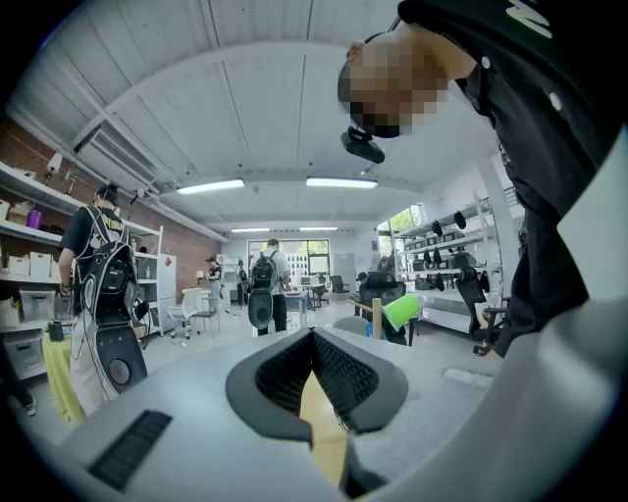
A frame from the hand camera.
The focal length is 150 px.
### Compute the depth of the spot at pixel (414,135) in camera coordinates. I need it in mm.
Maybe 1542 mm.

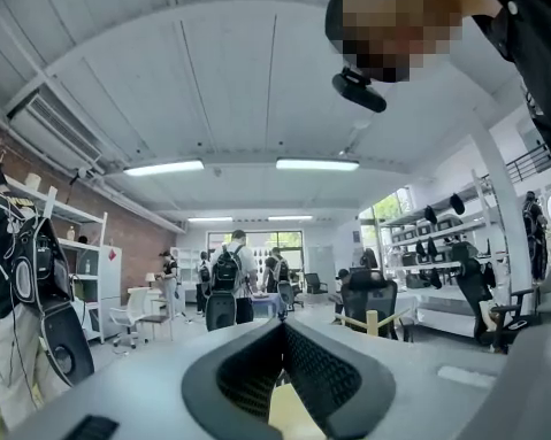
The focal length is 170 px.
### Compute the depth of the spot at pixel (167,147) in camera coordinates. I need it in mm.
Maybe 2361 mm.

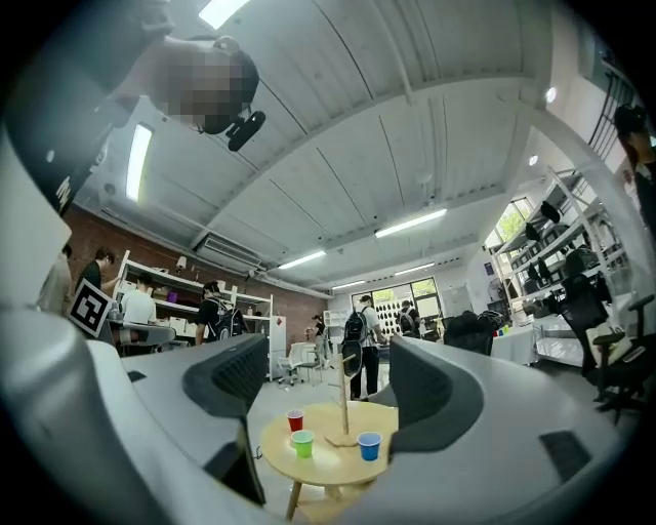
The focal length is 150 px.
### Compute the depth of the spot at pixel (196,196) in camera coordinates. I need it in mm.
Maybe 1888 mm.

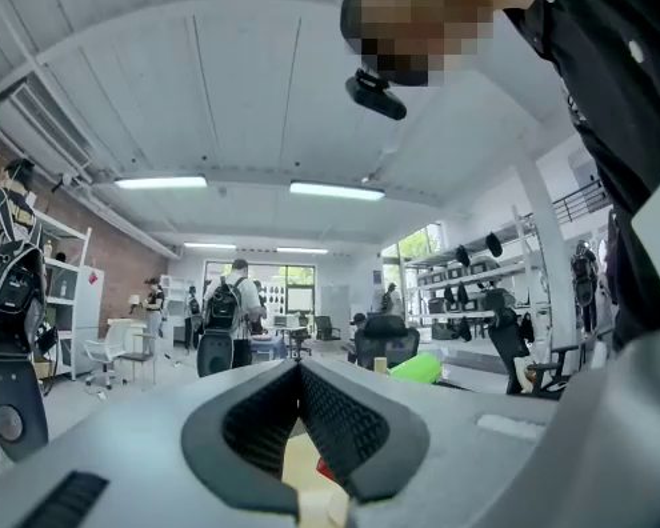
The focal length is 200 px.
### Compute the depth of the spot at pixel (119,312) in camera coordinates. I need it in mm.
Maybe 2850 mm.

